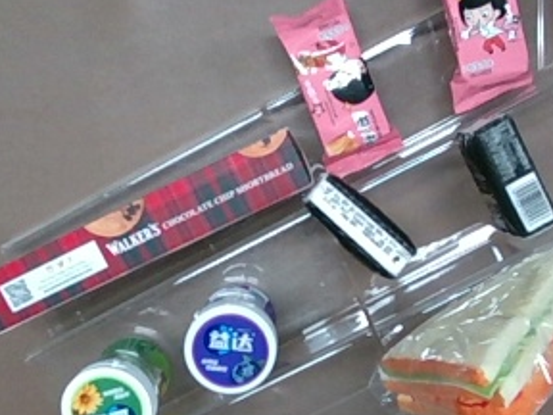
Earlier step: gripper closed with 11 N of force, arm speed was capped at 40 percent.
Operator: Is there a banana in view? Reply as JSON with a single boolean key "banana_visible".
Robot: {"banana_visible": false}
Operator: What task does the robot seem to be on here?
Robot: It seems to be picking or arranging packaged snacks in clear plastic holders.
Operator: distance camera the surface at [461, 241]
Measure in m.
Robot: 0.589 meters
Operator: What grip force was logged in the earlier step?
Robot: The logged grip force was 11 N.
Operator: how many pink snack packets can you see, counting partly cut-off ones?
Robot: two pink packets
Operator: More than 0.3 meters between the camera and the surface at [244, 335]?
Robot: yes
Operator: From this vantage point, how far off is the surface at [75, 339]? Measure in m.
Robot: 0.574 meters
Operator: Let me know the depth of the red plaid box near [143, 233]. Measure in m.
Robot: 0.488 meters
